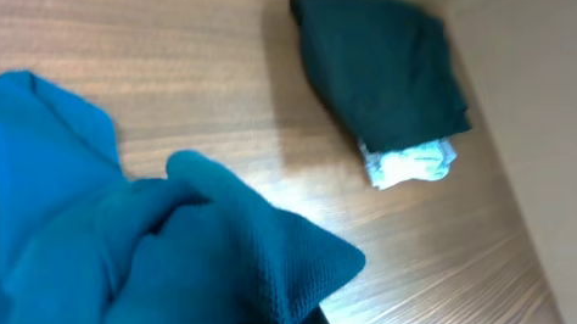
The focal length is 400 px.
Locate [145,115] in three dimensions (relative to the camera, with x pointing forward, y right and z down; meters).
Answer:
(0.415, -0.150, -0.049)

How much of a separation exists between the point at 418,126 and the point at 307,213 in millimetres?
209

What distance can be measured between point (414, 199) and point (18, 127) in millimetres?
529

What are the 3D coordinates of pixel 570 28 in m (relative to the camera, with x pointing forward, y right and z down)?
(0.709, 0.508, -0.240)

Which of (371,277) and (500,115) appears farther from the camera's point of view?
(500,115)

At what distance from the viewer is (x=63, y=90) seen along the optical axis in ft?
1.159

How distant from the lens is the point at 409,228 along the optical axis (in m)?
0.600

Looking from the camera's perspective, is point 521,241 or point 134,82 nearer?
point 134,82

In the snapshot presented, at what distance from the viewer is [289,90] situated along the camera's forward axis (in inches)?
21.36

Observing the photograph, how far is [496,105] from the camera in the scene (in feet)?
2.728

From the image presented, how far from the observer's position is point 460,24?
866mm

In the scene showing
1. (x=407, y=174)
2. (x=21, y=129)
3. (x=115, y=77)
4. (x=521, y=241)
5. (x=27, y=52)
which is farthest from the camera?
(x=521, y=241)

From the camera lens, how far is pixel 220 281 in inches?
3.82

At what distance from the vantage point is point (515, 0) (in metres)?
0.771

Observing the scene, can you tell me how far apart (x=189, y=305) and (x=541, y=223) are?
878 mm

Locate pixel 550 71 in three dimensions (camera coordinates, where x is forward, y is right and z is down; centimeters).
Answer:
(74.2, 49.5, -17.1)

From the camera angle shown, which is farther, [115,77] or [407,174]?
[407,174]

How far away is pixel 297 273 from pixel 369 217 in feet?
1.596

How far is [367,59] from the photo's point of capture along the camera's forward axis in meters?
0.545

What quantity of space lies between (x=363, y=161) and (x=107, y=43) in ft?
1.205

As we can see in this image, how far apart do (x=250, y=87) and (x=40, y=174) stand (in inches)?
10.66

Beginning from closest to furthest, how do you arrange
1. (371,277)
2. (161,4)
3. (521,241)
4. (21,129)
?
(21,129), (161,4), (371,277), (521,241)

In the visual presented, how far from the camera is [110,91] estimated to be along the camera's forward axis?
1.316 feet
